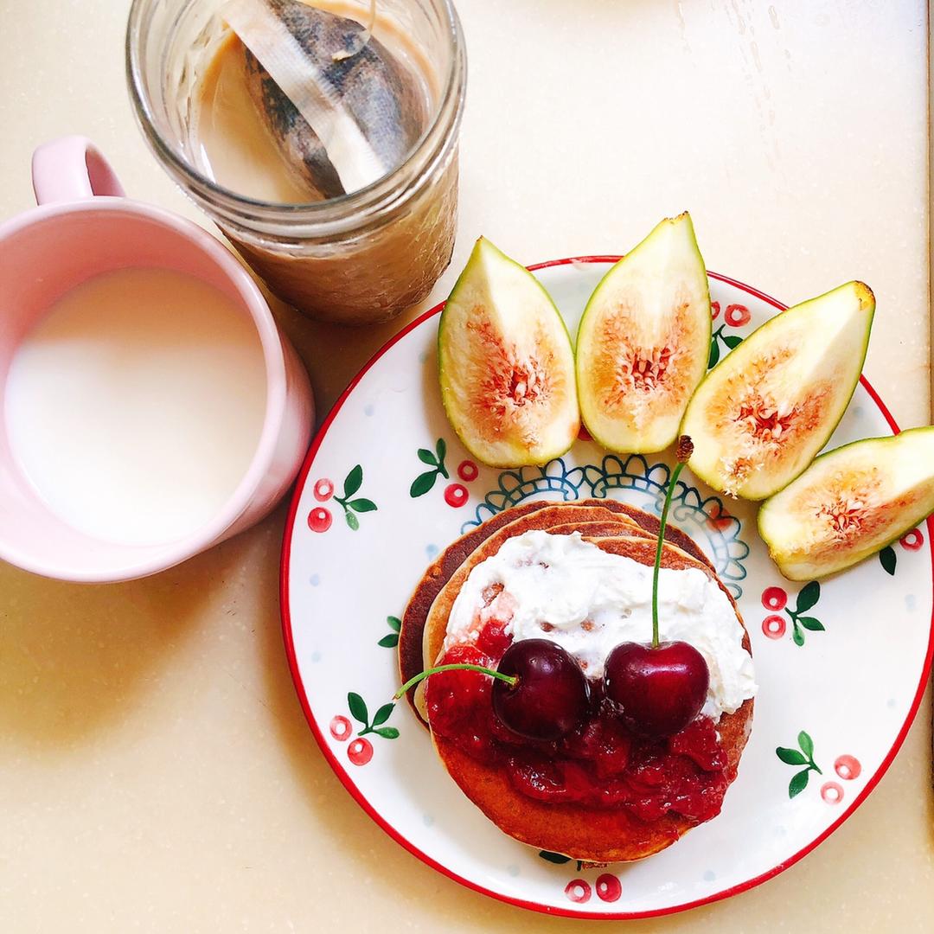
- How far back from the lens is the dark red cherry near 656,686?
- Roughly 30.8 cm.
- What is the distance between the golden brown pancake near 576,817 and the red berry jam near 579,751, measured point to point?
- They're about 2.4 cm apart.
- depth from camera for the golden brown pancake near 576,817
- Around 33.9 cm.
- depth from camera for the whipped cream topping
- Looks like 32.9 cm.
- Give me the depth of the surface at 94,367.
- That's 32.8 cm.
